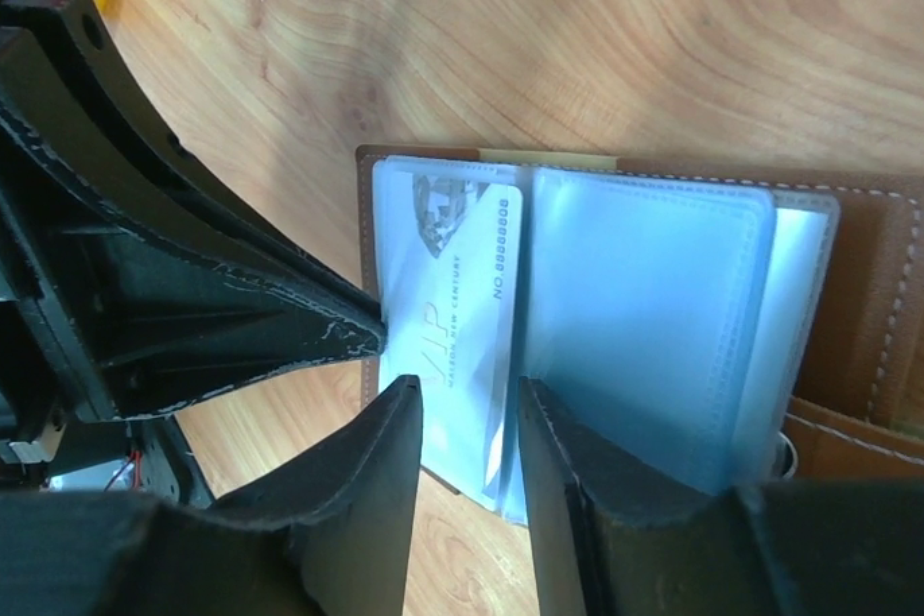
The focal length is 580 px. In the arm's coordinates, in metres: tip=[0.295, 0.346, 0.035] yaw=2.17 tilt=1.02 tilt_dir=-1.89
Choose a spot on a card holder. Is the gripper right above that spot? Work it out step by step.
Card holder: at (895, 205)
Spot straight below the gripper: (479, 383)
Error right in the picture ≈ 0.088 m
Error up in the picture ≈ 0.043 m
Picture right, in the arm's axes = (cos(yaw), sin(yaw)) = (cos(2.17), sin(2.17)) = (-0.564, 0.826)
Picture up, in the arm's axes = (-sin(yaw), cos(yaw)) = (-0.826, -0.564)
Move = error right · picture right + error up · picture up = 0.088 · (-0.564, 0.826) + 0.043 · (-0.826, -0.564) = (-0.085, 0.048) m
New position = tip + move = (0.295, 0.346) + (-0.085, 0.048) = (0.210, 0.394) m
Distance to move = √((-0.085)² + 0.048²) = 0.098 m
Lined up (within 0.02 m)? 0.098 ≥ 0.02, so no
